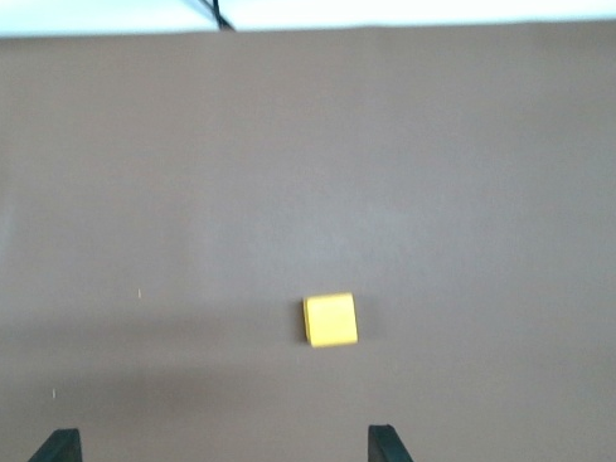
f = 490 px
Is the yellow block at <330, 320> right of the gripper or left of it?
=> Should be right.
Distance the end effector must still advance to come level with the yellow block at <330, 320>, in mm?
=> Estimated 356 mm.
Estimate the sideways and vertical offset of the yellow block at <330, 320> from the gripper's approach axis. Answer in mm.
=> Go 92 mm to the right and 48 mm down.
